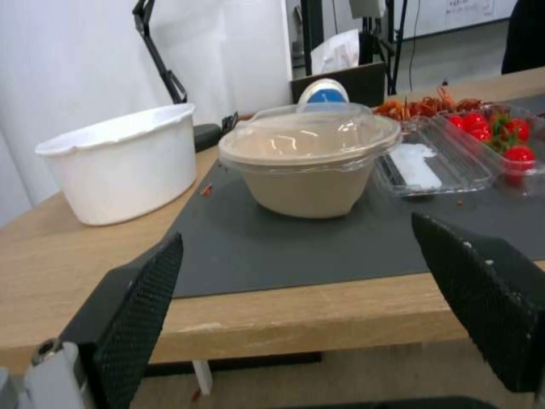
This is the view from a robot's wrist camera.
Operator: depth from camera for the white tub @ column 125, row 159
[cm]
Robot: 35.3 cm
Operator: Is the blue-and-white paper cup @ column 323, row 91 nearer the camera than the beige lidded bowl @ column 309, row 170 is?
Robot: No
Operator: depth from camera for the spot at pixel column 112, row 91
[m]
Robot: 0.802 m
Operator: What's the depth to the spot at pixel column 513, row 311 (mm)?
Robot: 68 mm
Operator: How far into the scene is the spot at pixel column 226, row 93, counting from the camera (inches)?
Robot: 31.0 in
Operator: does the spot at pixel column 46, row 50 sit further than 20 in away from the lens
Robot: Yes
